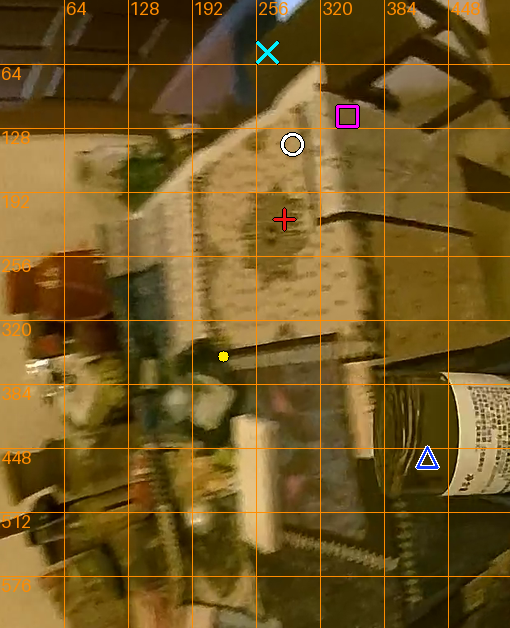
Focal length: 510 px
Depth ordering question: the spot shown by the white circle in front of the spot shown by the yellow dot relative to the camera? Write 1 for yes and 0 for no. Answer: 1
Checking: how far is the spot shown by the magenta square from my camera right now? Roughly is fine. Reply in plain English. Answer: In this image, the depth of the spot shown by the magenta square is roughly 0.45 m.
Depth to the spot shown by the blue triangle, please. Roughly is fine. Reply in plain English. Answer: The camera sees the spot shown by the blue triangle at a depth of 0.09 m.
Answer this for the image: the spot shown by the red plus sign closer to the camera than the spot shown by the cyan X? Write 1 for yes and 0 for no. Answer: 1
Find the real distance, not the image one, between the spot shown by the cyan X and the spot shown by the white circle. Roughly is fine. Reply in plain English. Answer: The Euclidean distance from the spot shown by the cyan X to the spot shown by the white circle measures 0.58 m.
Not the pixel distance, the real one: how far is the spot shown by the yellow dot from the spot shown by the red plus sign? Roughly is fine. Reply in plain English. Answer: The vector from the spot shown by the yellow dot to the spot shown by the red plus sign has a length of 0.18 m.
